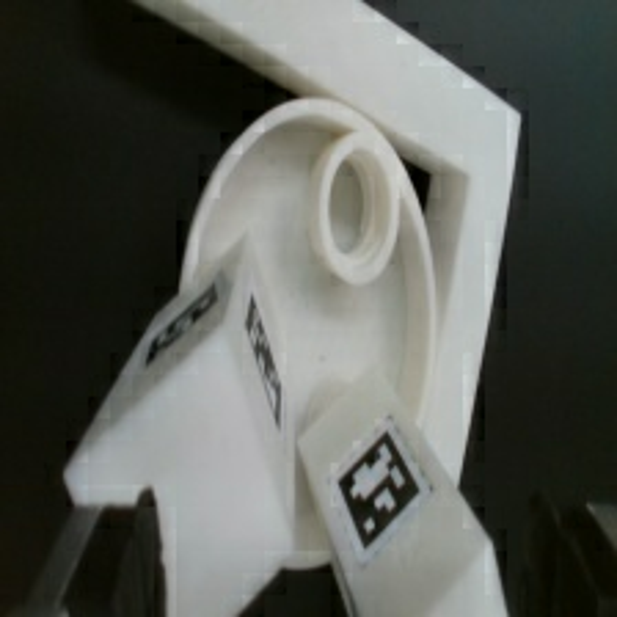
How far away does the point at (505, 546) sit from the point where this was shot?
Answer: about 9.2 in
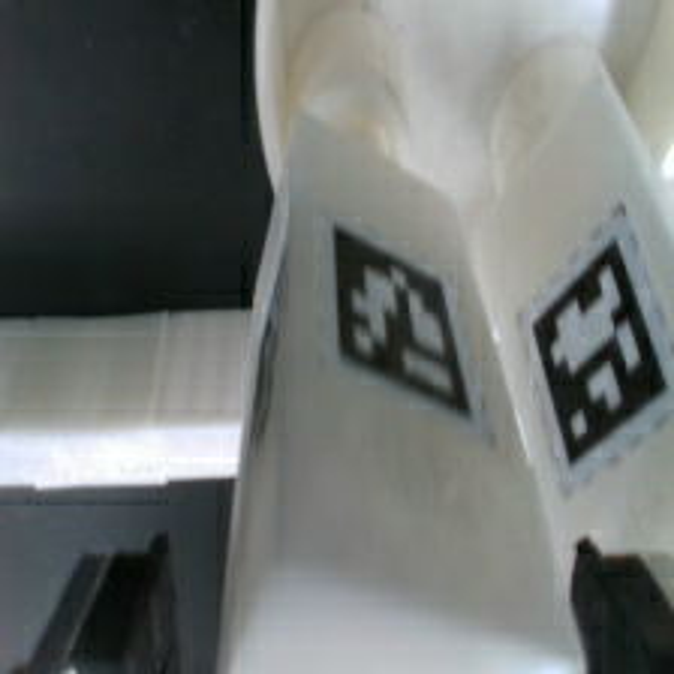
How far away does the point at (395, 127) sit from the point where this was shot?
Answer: about 4.3 in
